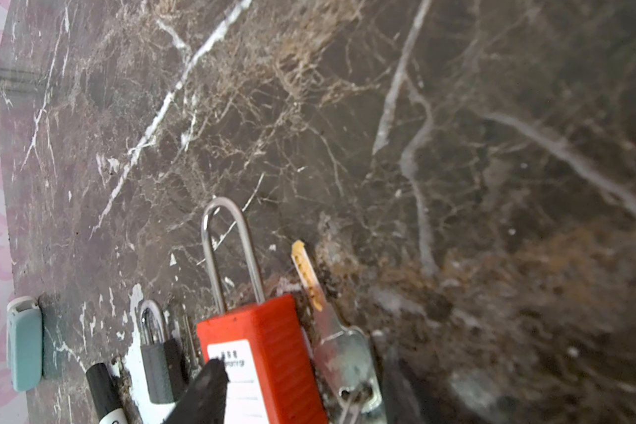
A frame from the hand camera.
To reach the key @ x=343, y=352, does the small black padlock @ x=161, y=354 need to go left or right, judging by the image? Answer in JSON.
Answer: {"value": "right"}
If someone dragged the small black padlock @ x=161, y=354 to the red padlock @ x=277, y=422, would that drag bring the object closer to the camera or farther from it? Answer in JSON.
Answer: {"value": "closer"}
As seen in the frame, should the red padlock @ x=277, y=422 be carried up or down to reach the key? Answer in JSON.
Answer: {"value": "up"}
